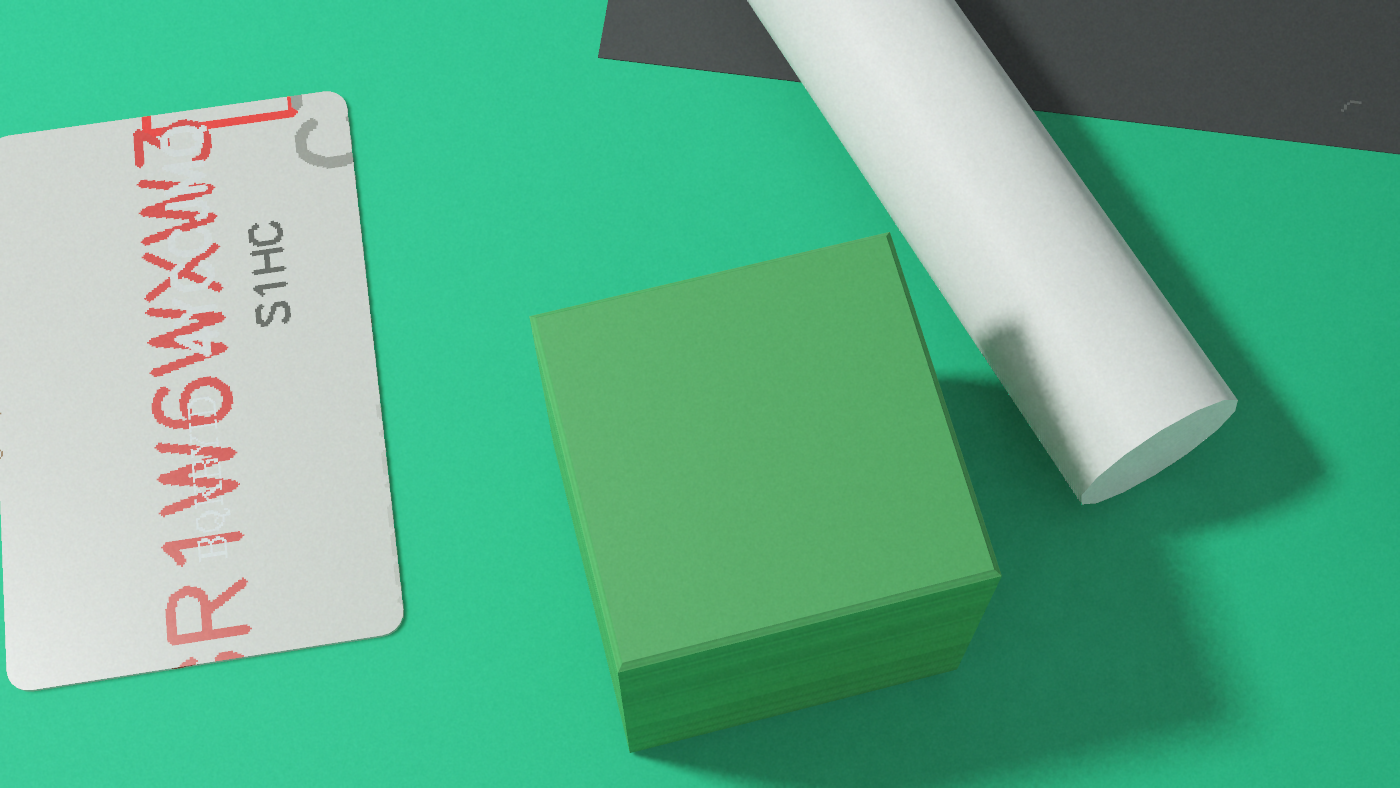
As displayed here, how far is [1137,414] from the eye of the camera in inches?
10.44

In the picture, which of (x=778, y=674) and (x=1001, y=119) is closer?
(x=778, y=674)

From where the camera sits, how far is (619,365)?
245 mm

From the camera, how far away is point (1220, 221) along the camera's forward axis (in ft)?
0.995

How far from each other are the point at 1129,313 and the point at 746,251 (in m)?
0.060

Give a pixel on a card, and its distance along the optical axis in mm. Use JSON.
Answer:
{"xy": [188, 395], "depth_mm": 292}

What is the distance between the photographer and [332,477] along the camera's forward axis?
11.31 inches

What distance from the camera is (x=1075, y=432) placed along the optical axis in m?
0.270

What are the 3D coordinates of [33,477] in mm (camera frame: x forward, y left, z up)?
(287, 94, -12)

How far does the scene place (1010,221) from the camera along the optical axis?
27.5 cm

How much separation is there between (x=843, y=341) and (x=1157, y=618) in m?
0.068

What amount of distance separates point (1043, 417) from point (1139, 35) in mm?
74

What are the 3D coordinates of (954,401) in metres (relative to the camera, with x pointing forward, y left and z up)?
(0.293, -0.036, -0.001)

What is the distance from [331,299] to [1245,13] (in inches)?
5.77

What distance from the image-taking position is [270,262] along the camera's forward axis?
30.0 centimetres

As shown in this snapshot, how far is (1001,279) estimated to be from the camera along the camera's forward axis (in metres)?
0.275
